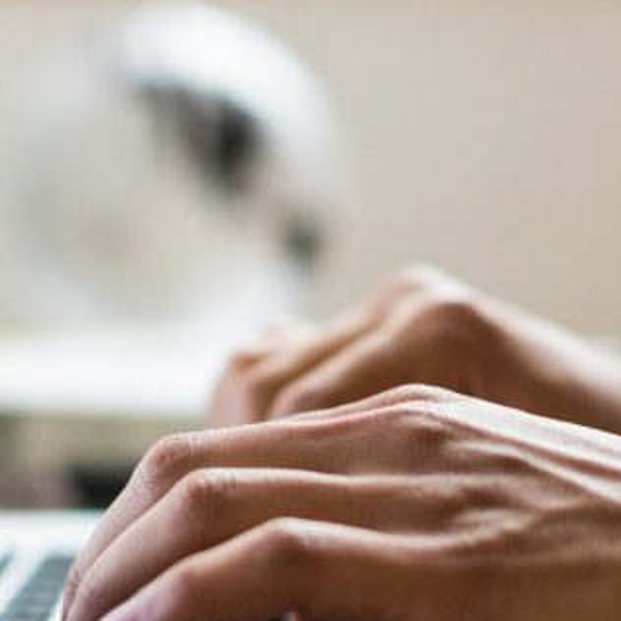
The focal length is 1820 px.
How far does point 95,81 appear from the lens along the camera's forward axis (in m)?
1.16

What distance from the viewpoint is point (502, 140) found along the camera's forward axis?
1551 millimetres

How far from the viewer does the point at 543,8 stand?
1.54 metres

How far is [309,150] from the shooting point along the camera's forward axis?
116cm

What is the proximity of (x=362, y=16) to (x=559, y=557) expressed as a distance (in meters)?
1.18

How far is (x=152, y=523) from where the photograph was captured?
0.42 meters

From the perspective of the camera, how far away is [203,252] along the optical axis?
1122 millimetres

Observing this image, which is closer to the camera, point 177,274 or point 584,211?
point 177,274

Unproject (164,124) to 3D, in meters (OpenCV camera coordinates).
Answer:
(-0.09, -0.12, 1.14)

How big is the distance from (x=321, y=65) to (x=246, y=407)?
3.21ft

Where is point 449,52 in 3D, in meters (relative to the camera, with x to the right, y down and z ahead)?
(0.12, -0.22, 1.55)

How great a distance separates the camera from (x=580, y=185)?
1547 millimetres

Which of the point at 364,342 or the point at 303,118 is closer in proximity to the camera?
the point at 364,342

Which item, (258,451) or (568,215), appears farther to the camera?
(568,215)

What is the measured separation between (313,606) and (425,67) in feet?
3.89

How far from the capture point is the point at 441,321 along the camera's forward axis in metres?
0.63

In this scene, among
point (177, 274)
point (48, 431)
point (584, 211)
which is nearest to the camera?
point (48, 431)

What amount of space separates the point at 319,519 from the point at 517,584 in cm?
5

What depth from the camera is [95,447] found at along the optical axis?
85 centimetres

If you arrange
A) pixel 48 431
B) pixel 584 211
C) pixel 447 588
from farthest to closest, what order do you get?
pixel 584 211
pixel 48 431
pixel 447 588

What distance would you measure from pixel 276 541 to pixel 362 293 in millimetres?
1175

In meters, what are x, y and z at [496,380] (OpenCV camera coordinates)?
(0.06, 0.02, 0.64)

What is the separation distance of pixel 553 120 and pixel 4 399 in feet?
2.64
